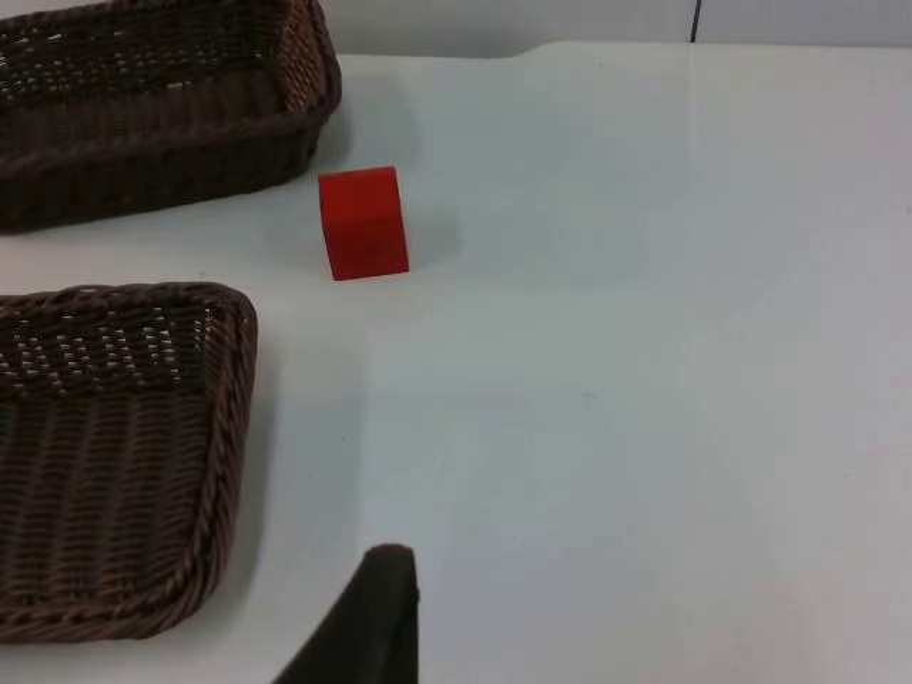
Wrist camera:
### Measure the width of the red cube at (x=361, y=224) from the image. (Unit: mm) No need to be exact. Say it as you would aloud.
forty-nine millimetres

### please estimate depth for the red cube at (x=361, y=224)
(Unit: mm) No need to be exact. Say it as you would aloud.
five hundred twenty-four millimetres

